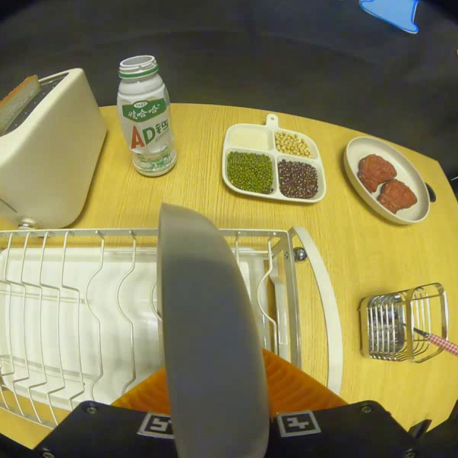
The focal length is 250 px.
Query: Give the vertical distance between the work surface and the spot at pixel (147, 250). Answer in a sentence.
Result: It's 1.5 centimeters up.
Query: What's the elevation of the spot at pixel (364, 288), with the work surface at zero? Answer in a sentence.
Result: It's 0.0 centimeters up.
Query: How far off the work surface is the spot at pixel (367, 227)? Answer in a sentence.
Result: It's 0.0 centimeters up.
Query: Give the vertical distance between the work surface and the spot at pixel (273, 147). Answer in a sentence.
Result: Its height is 1.9 centimeters.
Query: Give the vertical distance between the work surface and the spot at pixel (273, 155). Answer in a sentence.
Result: Its height is 1.9 centimeters.
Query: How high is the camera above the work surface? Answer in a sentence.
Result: It's 29.0 centimeters up.
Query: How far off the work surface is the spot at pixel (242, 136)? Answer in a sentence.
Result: Its height is 1.6 centimeters.
